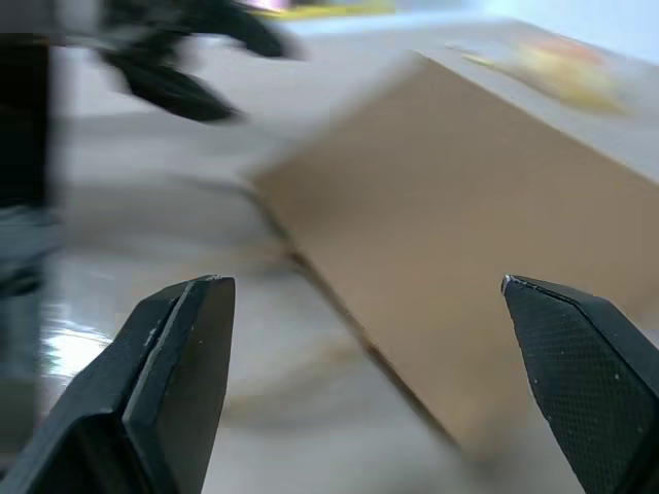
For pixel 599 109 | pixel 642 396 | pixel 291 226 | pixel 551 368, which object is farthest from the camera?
pixel 599 109

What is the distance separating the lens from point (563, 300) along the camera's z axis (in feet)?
0.25

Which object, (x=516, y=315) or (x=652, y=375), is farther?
(x=516, y=315)

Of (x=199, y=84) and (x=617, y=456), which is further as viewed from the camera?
(x=199, y=84)

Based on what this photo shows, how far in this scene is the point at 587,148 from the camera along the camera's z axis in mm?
189

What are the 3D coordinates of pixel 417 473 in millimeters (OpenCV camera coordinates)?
(35, 83, 148)

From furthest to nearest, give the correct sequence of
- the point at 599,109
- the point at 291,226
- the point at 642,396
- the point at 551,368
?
1. the point at 599,109
2. the point at 291,226
3. the point at 551,368
4. the point at 642,396

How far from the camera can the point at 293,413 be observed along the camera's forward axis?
0.17m

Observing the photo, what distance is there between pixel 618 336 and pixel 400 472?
10.9 centimetres

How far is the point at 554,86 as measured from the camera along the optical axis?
1.542 feet

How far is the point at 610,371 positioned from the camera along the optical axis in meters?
0.07

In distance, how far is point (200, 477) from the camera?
0.07 m

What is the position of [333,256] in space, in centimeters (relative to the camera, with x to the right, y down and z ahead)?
(0.5, 0.5, 20.7)

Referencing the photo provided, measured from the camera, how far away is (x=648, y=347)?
6.4cm

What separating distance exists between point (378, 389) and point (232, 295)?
0.10 m

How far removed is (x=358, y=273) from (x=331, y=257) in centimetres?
1.8

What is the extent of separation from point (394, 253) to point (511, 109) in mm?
106

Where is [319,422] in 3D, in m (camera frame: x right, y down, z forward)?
(-0.001, 0.071, 0.165)

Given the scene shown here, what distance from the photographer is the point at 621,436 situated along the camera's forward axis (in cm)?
6.2

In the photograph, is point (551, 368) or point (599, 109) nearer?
point (551, 368)

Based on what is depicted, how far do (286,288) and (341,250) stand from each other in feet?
0.13

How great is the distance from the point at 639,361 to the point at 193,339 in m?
0.07

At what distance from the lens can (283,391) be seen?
175mm
